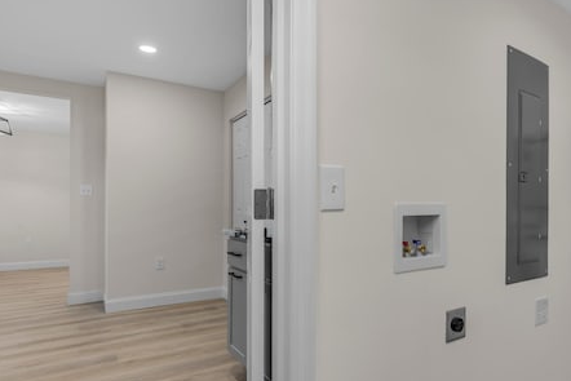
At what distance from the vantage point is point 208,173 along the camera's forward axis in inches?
189

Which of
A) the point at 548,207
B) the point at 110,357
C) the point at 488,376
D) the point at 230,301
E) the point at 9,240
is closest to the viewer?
the point at 488,376

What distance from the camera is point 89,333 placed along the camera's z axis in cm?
357

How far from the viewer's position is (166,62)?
3.93 m

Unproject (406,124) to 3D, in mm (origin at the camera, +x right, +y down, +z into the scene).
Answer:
(429, -232, 1270)

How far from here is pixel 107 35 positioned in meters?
3.31

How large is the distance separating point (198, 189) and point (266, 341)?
3505mm

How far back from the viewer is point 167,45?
349 cm

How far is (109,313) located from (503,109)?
418 centimetres

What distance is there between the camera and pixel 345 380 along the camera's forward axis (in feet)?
3.71

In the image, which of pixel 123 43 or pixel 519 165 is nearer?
pixel 519 165

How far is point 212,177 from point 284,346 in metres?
3.86

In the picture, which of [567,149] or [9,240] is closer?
[567,149]

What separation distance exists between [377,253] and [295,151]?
44 cm

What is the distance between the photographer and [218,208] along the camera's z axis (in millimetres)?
4860

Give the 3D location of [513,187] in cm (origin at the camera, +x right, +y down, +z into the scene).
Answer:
(105, -1, 160)

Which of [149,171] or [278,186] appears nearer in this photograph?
[278,186]

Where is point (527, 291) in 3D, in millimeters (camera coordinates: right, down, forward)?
(1158, 482, 1662)

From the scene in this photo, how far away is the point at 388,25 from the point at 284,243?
0.81 meters

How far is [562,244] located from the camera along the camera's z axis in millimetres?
1855

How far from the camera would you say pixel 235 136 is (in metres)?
4.51

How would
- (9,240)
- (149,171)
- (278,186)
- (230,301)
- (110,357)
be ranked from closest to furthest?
(278,186)
(230,301)
(110,357)
(149,171)
(9,240)

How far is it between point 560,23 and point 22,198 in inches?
332
